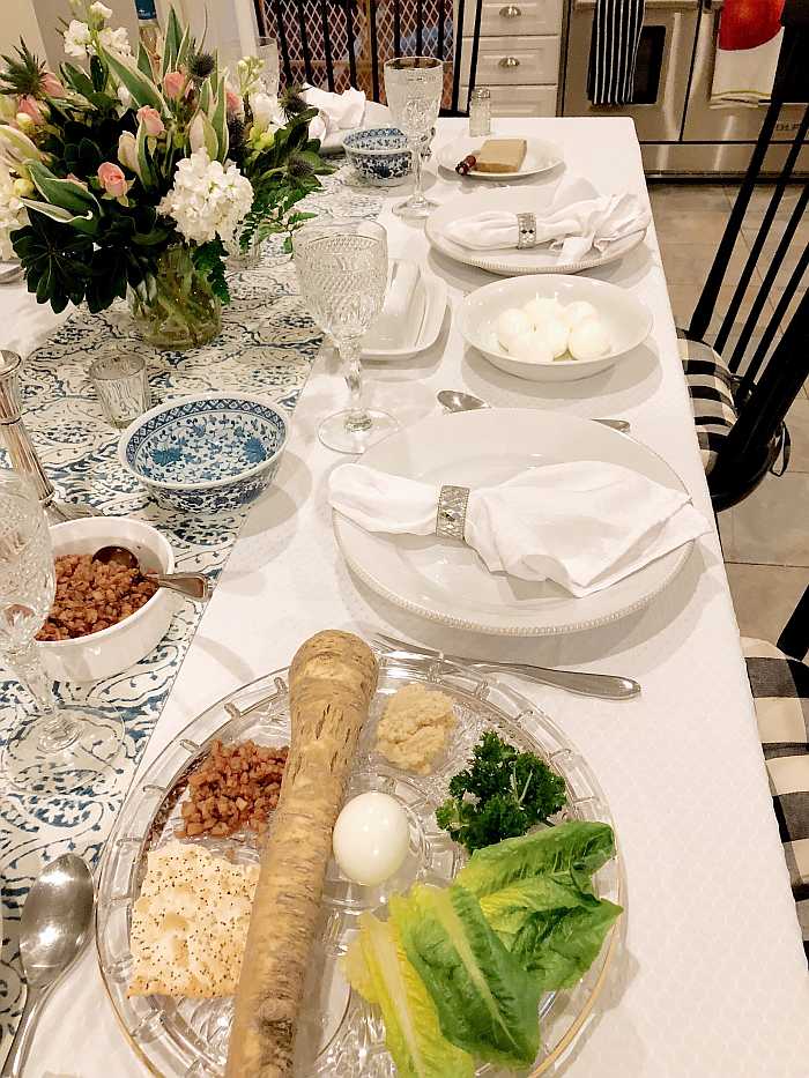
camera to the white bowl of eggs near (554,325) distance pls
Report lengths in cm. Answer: 107.2 centimetres
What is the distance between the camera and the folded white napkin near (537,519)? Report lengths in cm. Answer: 83.1 centimetres
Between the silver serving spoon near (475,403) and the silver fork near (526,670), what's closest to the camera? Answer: the silver fork
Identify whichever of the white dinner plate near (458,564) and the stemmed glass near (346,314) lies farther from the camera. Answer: the stemmed glass
